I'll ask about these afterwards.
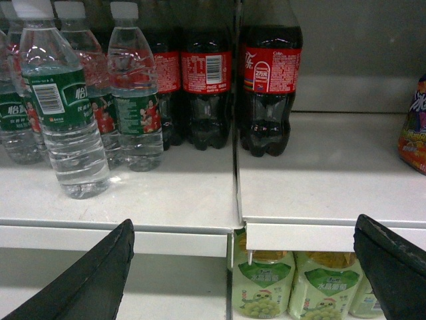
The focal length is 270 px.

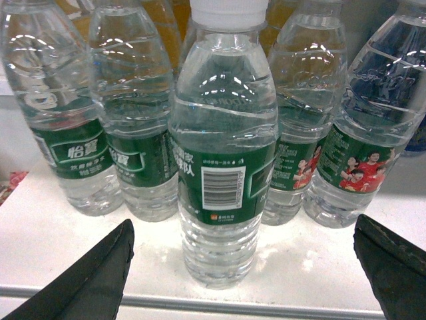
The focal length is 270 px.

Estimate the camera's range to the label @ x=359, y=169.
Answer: Roughly 223 mm
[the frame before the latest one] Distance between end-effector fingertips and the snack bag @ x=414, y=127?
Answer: Roughly 406 mm
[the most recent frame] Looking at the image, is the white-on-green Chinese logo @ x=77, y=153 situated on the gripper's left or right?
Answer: Left
